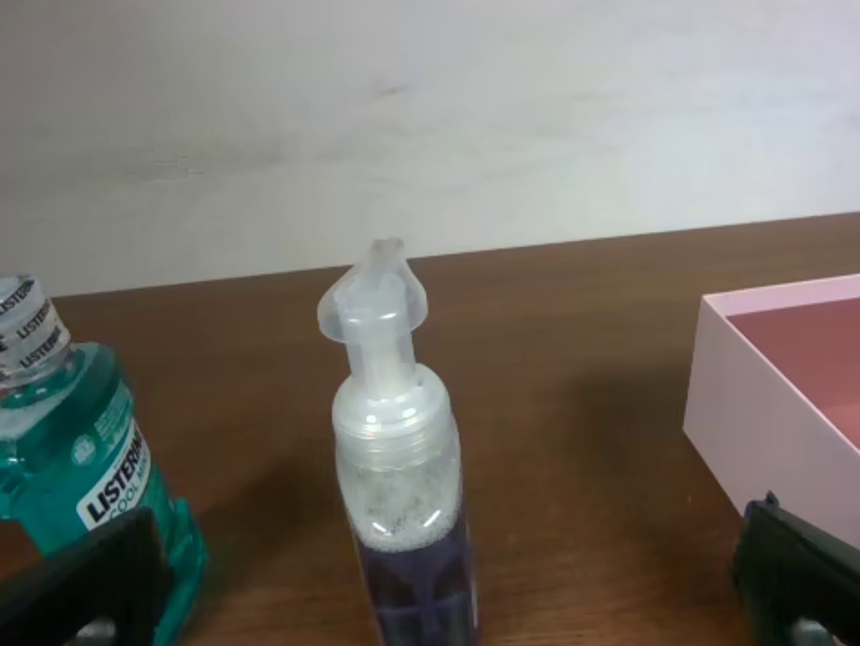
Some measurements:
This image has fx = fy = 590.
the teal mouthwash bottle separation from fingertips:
18.2 centimeters
